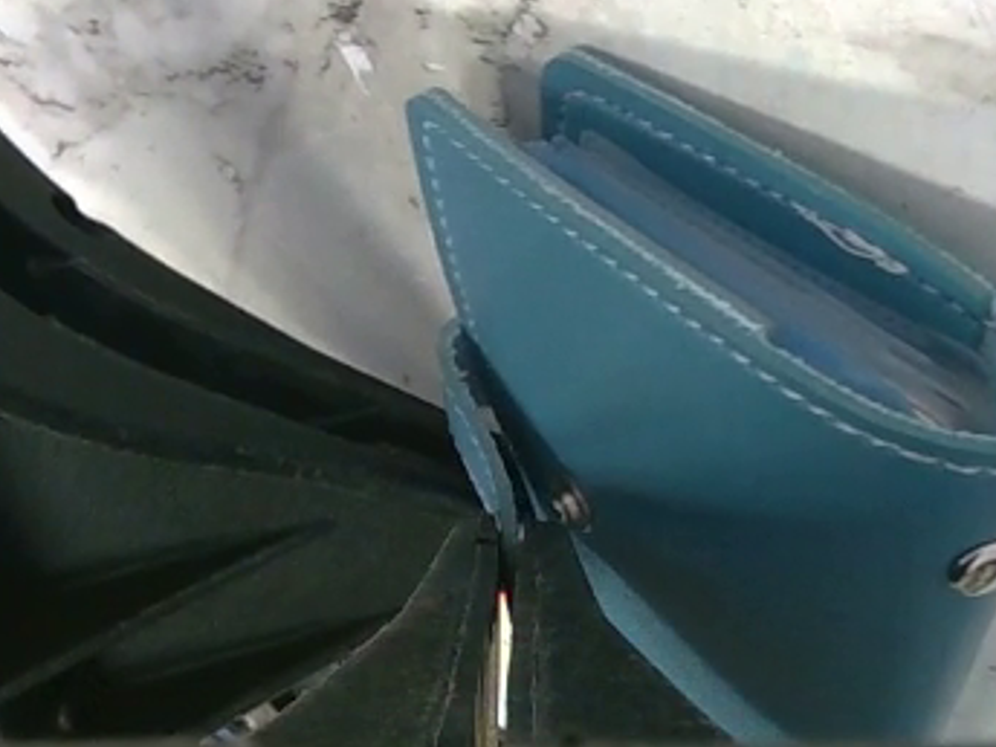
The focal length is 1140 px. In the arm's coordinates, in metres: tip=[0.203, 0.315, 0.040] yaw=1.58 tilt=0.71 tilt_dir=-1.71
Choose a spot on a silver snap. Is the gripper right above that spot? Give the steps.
Silver snap: at (985, 568)
Going straight down, the gripper lands at: (648, 431)
Error right in the picture ≈ 0.053 m
Error up in the picture ≈ 0.033 m, ignoring height (the point only appears below the landing spot because of the viewpoint)
Picture right, in the arm's axes = (cos(yaw), sin(yaw)) = (cos(1.58), sin(1.58)) = (-0.009, 1.000)
Picture up, in the arm's axes = (-sin(yaw), cos(yaw)) = (-1.000, -0.009)
Move = error right × picture right + error up × picture up = 0.053 × (-0.009, 1.000) + 0.033 × (-1.000, -0.009) = (-0.033, 0.053) m
Goal = tip + move = (0.203, 0.315) + (-0.033, 0.053) = (0.170, 0.368) m
Distance to move = √((-0.033)² + 0.053²) = 0.062 m
Lined up (within 0.02 m)? 0.062 ≥ 0.02, so no
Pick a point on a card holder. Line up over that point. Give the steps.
Card holder: at (794, 519)
Going straight down, the gripper lands at: (648, 431)
Error right in the picture ≈ 0.037 m
Error up in the picture ≈ 0.034 m, ignoring height (the point only appears below the landing spot because of the viewpoint)
Picture right, in the arm's axes = (cos(yaw), sin(yaw)) = (cos(1.58), sin(1.58)) = (-0.009, 1.000)
Picture up, in the arm's axes = (-sin(yaw), cos(yaw)) = (-1.000, -0.009)
Move = error right × picture right + error up × picture up = 0.037 × (-0.009, 1.000) + 0.034 × (-1.000, -0.009) = (-0.034, 0.037) m
Goal = tip + move = (0.203, 0.315) + (-0.034, 0.037) = (0.169, 0.352) m
Distance to move = √((-0.034)² + 0.037²) = 0.050 m
Lined up already (within 0.02 m)? 0.050 ≥ 0.02, so no
